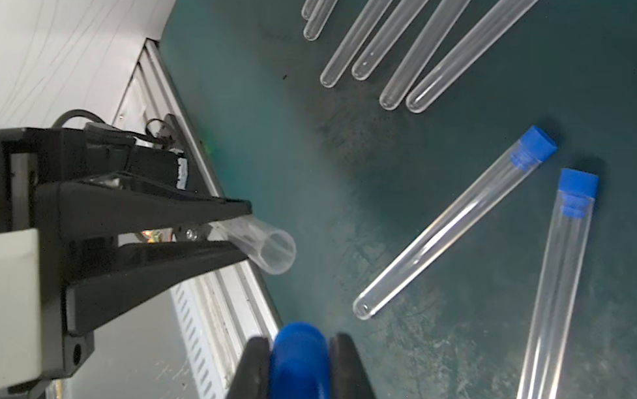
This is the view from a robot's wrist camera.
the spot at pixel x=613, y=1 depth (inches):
8.7
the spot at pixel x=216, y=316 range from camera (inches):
17.5
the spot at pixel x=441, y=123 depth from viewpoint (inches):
11.3
